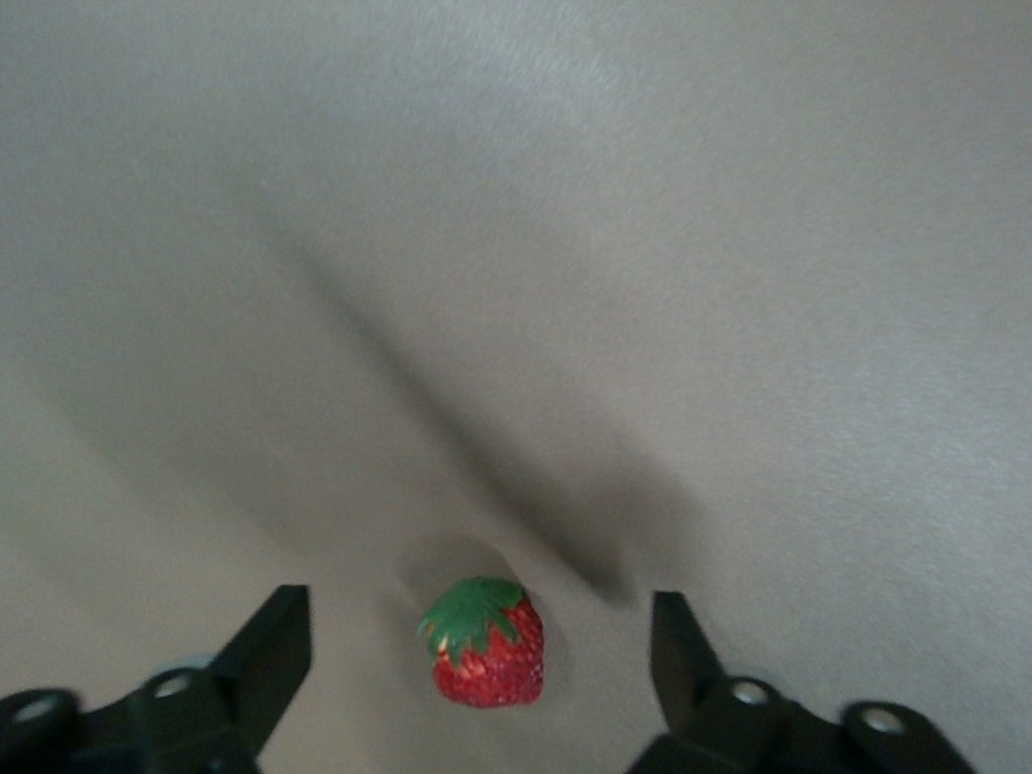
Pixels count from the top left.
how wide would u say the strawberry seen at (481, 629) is The true width of the strawberry seen at (481, 629) is 1.2 inches.
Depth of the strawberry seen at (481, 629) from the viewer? Looking through the camera, the strawberry seen at (481, 629) is about 6.3 inches away.
